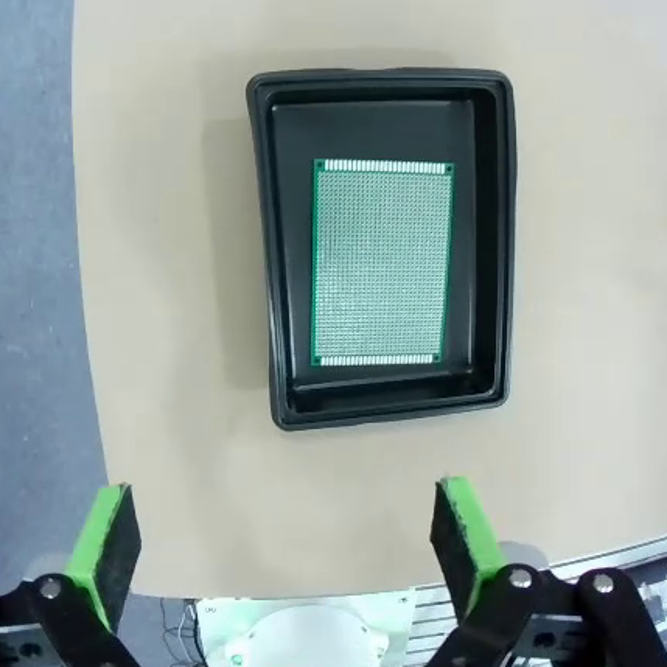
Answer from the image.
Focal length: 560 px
the BCB grip opening = 7.9 centimetres
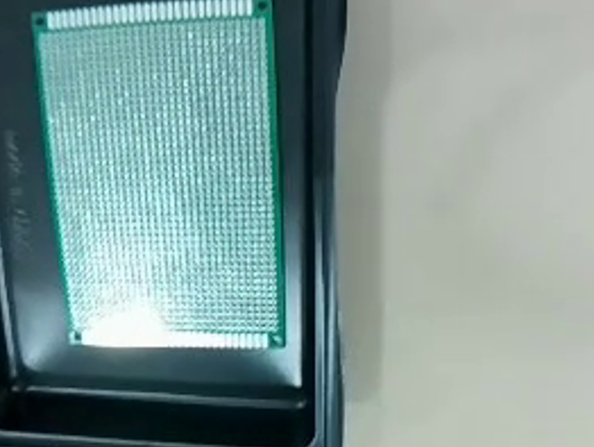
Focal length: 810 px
the board grip opening = 7.9 centimetres
